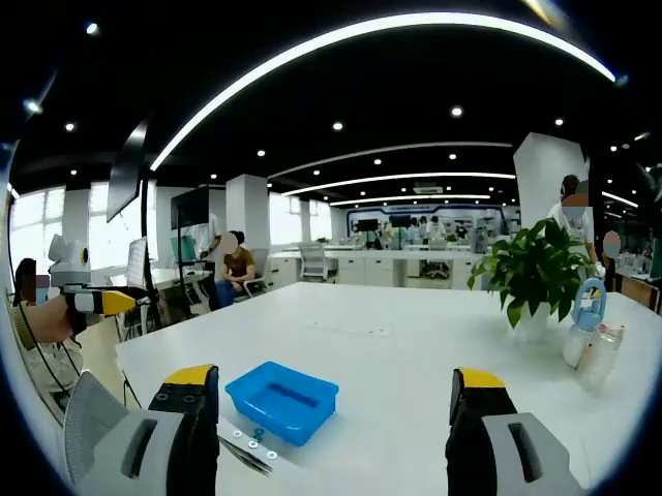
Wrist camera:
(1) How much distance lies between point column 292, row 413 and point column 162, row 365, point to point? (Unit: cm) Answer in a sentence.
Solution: Going straight from point column 292, row 413 to point column 162, row 365 covers 34.2 cm.
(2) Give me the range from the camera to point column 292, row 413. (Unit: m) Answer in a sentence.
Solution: The distance from the camera to point column 292, row 413 is 0.281 m.
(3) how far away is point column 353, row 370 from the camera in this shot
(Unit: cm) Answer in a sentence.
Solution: Along the camera's viewing axis, point column 353, row 370 is 39.3 cm out.
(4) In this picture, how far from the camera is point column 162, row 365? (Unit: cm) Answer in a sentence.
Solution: The camera is separated from point column 162, row 365 by 35.3 cm.
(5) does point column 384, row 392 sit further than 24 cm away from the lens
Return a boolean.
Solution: True
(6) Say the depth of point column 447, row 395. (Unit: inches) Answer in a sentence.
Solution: Measured from the camera, point column 447, row 395 is 11.4 in away.
